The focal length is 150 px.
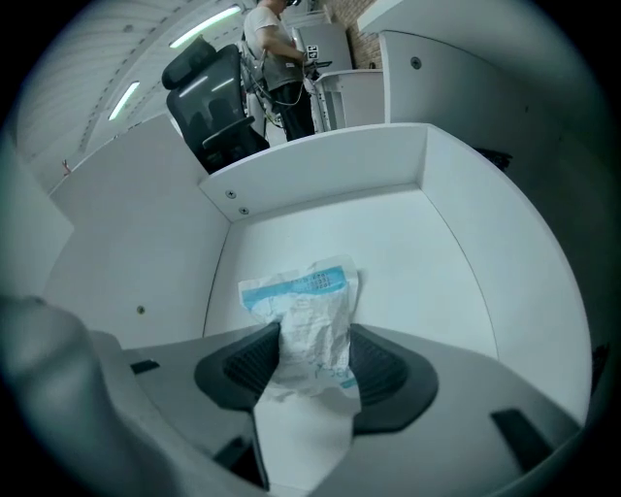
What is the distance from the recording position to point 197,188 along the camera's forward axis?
0.160m

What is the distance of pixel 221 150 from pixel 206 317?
442 millimetres

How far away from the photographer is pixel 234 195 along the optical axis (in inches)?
7.45

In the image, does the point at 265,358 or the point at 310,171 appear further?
the point at 310,171

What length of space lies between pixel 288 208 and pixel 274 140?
2.308 metres

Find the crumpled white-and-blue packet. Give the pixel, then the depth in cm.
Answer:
[308,309], 9.6 cm

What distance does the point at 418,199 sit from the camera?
0.169 meters

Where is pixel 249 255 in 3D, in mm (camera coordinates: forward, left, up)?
(191, 86, -4)

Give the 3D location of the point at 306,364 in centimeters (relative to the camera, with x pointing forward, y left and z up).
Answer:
(9.0, 0.5, -8.0)

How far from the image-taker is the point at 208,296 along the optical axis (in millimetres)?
173

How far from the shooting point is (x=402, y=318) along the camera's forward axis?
0.124 m

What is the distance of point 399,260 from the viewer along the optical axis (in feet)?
0.482

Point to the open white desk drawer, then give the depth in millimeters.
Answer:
[320,183], 189 millimeters

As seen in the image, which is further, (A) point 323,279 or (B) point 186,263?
(B) point 186,263

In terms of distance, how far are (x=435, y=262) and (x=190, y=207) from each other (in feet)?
0.983

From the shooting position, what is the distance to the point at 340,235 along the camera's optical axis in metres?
0.177

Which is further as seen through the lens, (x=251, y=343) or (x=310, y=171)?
(x=310, y=171)

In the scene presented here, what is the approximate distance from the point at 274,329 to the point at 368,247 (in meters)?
0.128

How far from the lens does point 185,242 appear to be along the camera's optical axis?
0.479 feet
